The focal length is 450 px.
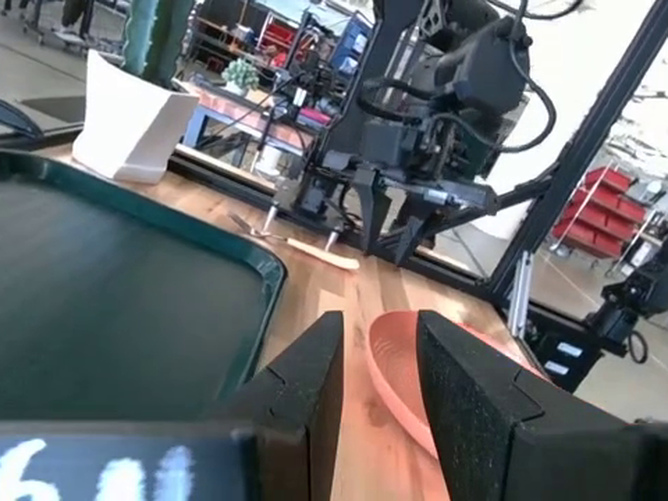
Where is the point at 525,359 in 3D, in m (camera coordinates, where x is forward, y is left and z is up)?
(0.618, -0.266, -0.152)

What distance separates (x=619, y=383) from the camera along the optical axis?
2719mm

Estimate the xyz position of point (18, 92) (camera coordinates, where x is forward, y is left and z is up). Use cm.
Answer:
(313.6, 217.7, 109.1)

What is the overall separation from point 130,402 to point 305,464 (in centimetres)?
28.2

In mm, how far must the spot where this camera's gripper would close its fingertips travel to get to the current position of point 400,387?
355

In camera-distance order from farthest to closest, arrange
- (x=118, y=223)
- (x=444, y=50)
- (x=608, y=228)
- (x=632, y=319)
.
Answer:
(x=608, y=228) > (x=632, y=319) > (x=118, y=223) > (x=444, y=50)

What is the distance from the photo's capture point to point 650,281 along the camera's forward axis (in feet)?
2.429

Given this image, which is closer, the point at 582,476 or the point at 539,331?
the point at 582,476

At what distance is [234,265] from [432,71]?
303mm

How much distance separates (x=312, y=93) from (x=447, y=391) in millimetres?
1859

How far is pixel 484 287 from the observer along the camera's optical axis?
794mm

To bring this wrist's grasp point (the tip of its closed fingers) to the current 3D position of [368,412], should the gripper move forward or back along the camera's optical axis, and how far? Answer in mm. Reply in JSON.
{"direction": "forward", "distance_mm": 279}

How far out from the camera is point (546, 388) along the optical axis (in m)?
0.067

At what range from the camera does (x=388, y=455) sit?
1.149 feet

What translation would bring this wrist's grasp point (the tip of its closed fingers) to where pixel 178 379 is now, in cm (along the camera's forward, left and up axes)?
(22.4, 12.7, -7.5)

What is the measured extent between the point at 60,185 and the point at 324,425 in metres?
0.569

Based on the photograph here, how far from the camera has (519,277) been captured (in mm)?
748

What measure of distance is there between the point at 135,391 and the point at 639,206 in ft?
15.918

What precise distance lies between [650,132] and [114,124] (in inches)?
183.49

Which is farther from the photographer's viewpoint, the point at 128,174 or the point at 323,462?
the point at 128,174

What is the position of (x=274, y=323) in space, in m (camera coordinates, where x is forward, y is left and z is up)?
(0.459, 0.060, -0.074)

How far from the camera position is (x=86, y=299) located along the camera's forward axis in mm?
372

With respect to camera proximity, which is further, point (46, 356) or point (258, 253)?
point (258, 253)

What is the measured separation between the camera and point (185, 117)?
2.071 feet

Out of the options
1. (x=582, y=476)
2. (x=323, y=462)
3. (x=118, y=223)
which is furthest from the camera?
(x=118, y=223)

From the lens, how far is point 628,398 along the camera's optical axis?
2546mm

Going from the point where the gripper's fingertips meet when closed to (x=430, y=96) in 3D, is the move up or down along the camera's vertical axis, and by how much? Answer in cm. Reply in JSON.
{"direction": "up", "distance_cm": 16.7}
